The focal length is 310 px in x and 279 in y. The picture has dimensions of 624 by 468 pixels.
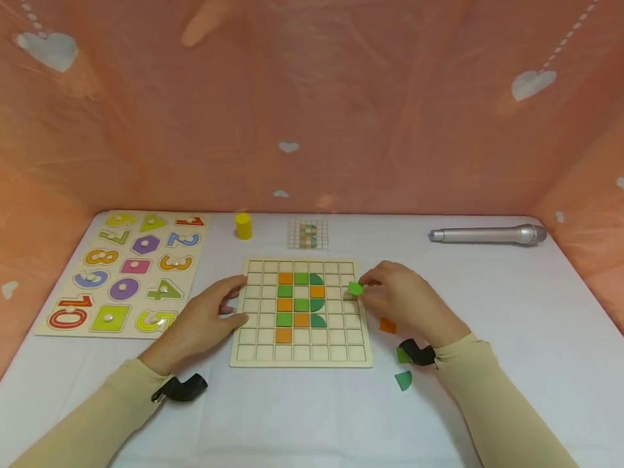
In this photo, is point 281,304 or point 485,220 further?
point 485,220

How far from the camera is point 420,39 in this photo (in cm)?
35.7

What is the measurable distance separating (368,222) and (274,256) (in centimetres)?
22.9

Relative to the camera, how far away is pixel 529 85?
16.79 inches

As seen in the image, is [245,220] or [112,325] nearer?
[112,325]

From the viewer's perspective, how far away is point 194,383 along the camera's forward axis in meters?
0.42

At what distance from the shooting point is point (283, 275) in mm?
574

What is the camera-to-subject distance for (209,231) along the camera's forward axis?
62.7 cm

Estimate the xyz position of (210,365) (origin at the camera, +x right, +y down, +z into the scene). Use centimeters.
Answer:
(-15.4, 22.1, 46.1)

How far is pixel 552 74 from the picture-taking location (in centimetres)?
41.5

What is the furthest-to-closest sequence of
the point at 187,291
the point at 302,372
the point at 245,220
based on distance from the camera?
the point at 245,220 → the point at 187,291 → the point at 302,372

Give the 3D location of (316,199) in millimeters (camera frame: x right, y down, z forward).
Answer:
(10, -79, 633)

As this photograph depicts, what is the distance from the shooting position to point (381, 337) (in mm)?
515

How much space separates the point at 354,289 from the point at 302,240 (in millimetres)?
163

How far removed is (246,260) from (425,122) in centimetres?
40.5

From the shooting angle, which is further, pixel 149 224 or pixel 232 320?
pixel 149 224

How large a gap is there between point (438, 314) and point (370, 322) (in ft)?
0.45

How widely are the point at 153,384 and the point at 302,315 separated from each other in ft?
0.79

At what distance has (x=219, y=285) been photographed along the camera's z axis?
50.3 cm

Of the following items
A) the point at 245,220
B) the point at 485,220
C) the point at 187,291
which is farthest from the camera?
the point at 485,220

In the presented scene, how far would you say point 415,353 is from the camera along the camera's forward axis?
451mm

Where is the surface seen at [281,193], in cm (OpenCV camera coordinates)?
(-6.1, -9.0, 61.4)

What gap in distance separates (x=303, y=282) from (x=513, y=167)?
451 mm
